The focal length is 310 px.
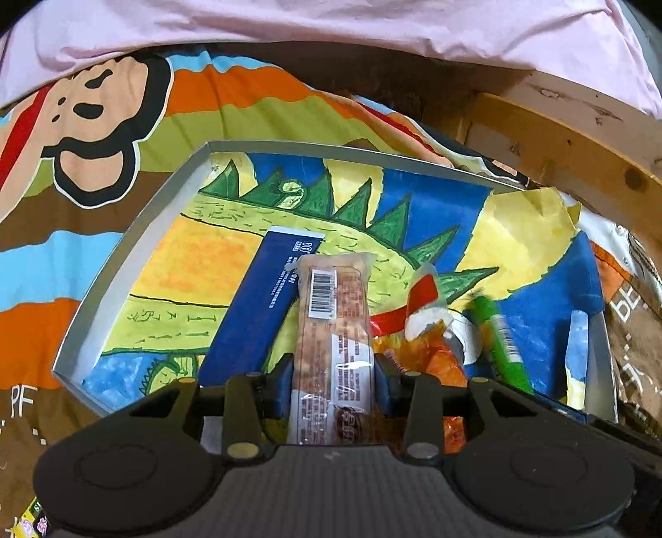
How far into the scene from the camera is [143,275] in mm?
210

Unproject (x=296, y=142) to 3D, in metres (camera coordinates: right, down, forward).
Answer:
(-0.034, -0.130, 0.254)

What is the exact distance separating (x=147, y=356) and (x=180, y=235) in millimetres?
107

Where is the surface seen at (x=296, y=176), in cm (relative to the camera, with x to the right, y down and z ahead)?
(-3.4, -10.2, 26.7)

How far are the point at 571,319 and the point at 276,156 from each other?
284 millimetres

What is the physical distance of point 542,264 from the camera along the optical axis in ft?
0.69

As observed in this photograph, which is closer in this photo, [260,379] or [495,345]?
[260,379]

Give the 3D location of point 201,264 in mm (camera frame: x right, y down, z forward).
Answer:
(-100, -17, 218)

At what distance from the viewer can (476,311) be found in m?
0.19

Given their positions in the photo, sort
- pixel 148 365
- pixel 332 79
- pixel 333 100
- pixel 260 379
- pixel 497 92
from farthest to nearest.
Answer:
pixel 332 79
pixel 497 92
pixel 333 100
pixel 148 365
pixel 260 379

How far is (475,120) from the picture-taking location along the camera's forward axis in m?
0.41

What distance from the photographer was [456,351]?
17.3 centimetres

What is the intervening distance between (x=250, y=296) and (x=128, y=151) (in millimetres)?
216

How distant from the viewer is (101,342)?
0.576 feet

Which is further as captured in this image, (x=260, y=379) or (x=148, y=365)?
(x=148, y=365)

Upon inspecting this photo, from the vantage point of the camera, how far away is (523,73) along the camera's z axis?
1.016ft

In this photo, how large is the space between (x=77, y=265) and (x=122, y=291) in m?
0.06

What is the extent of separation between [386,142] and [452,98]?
0.876 ft

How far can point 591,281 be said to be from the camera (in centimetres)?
16.7

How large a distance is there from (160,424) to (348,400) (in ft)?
0.26

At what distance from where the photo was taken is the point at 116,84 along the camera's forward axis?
0.815 feet

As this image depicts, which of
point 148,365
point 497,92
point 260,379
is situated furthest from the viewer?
point 497,92

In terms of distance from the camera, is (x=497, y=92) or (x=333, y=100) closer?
(x=333, y=100)
